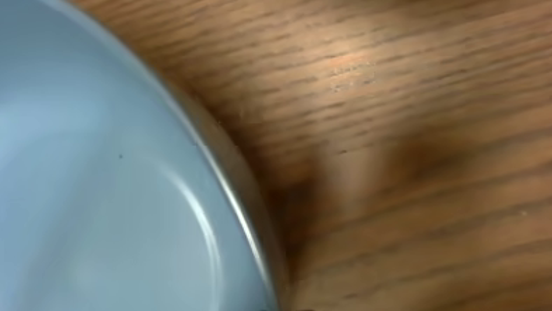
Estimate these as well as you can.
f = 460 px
From the camera, how far is the bowl located at x=35, y=217? A rough figure will do.
=> Roughly 144 millimeters.
depth of the spot at pixel x=327, y=289
A rough figure will do.
=> Roughly 144 millimeters.
What's the depth to the spot at pixel x=285, y=153? A rough figure will do.
=> Roughly 143 millimeters.
